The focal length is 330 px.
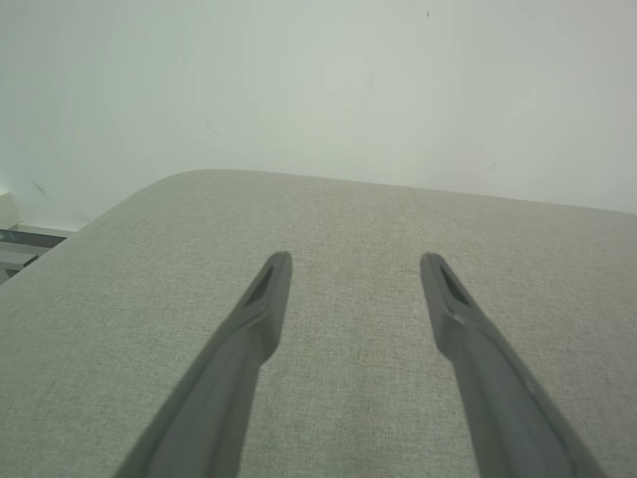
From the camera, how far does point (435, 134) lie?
61.8cm

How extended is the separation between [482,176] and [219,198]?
20.33 inches

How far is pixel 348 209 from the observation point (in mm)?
390

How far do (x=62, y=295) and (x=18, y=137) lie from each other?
0.723 metres

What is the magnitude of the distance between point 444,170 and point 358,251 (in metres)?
0.429

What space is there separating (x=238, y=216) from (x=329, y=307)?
177 mm

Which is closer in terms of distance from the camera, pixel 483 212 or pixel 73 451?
pixel 73 451

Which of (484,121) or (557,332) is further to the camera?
(484,121)

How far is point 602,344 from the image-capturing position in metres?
0.218

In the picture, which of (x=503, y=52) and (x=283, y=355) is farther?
(x=503, y=52)

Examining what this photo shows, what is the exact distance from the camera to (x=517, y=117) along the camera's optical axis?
0.580 metres

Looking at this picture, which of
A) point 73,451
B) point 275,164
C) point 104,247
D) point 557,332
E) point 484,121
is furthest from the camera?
point 275,164

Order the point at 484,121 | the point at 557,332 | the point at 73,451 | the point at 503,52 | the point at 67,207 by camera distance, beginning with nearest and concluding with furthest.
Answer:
the point at 73,451
the point at 557,332
the point at 503,52
the point at 484,121
the point at 67,207

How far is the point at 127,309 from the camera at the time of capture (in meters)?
0.256

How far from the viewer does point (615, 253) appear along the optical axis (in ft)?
1.041

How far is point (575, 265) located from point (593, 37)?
0.472 meters

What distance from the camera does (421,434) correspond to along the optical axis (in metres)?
0.177

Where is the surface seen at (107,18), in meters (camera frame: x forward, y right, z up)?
(0.613, -0.386, 0.406)

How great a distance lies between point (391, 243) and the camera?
32.2 cm

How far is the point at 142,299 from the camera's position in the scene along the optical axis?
264 mm

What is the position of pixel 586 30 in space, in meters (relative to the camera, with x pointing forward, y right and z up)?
(0.498, 0.452, 0.355)

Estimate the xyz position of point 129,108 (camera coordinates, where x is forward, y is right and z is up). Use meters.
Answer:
(0.686, -0.385, 0.267)

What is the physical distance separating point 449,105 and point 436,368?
1.760ft
